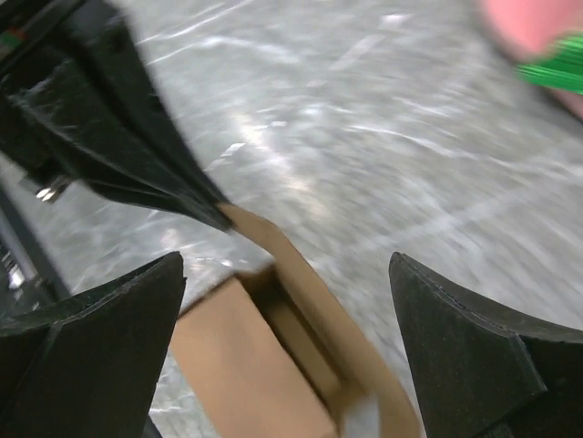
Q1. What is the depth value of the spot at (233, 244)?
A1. about 33.1 centimeters

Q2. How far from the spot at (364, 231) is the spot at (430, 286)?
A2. about 21.8 centimeters

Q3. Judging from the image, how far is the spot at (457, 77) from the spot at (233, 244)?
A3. about 26.8 centimeters

